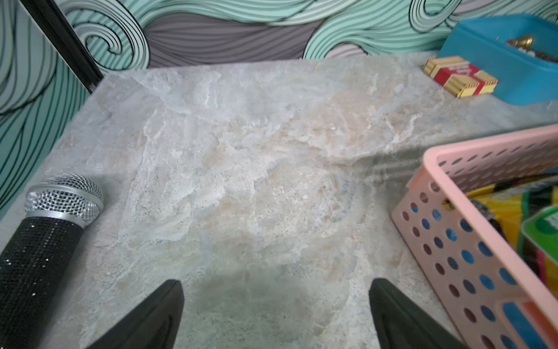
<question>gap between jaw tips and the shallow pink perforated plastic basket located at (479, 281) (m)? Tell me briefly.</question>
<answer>Something like 0.133m.</answer>
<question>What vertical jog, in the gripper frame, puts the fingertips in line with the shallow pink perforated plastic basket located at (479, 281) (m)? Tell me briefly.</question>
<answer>Move the gripper 0.023m down.</answer>
